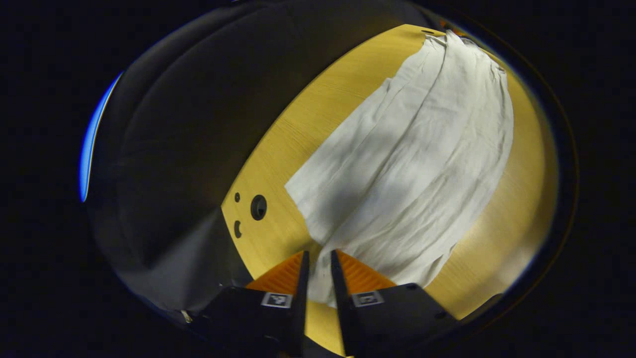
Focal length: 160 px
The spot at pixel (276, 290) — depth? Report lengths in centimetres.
The camera sees the spot at pixel (276, 290) at a depth of 7.1 cm.
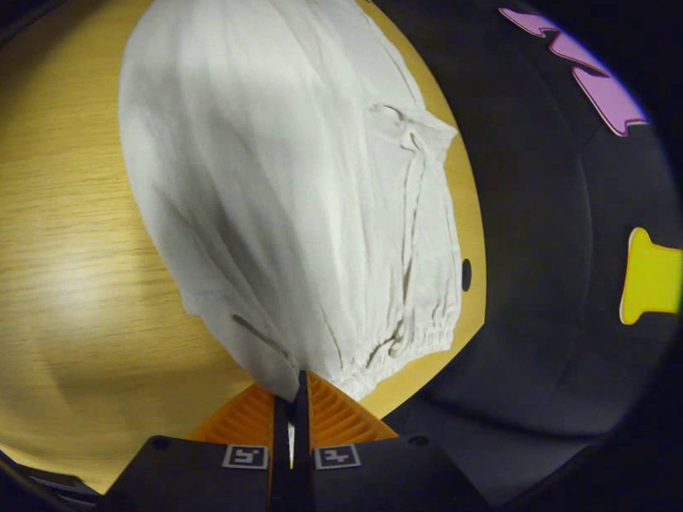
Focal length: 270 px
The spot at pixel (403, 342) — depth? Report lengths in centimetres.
The camera sees the spot at pixel (403, 342) at a depth of 21.8 cm.
